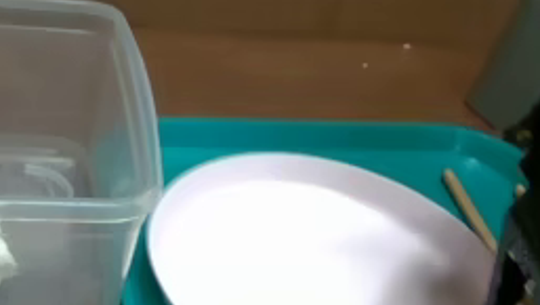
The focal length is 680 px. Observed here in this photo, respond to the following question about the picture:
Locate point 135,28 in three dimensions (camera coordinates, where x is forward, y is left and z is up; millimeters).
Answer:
(611, 122, 112)

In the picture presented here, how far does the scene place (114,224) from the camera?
0.223 meters

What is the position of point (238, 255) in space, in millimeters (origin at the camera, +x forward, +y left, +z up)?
(367, 18, -55)

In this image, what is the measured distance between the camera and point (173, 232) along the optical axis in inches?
14.07

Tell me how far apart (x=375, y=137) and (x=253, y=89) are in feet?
0.356

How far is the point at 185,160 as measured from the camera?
439mm

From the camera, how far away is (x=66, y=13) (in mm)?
348

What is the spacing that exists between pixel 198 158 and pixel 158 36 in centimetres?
19.7

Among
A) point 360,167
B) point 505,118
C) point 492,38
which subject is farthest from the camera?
point 492,38

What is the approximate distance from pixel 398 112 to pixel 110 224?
0.388 meters

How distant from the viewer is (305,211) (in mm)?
415

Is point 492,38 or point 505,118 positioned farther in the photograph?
point 492,38

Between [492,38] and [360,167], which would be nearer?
[360,167]

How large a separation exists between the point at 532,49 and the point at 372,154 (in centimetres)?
16.8

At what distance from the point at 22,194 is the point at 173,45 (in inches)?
10.41

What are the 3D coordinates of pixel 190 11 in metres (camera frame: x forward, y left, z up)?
(0.622, 0.074, 0.127)

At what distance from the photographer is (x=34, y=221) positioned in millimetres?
215

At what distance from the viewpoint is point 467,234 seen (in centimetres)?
40.6

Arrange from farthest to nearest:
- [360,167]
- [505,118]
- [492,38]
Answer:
1. [492,38]
2. [505,118]
3. [360,167]

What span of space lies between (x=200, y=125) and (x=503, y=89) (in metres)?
0.272

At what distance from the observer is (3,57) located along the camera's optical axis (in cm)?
35.3

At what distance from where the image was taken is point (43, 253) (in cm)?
22.5
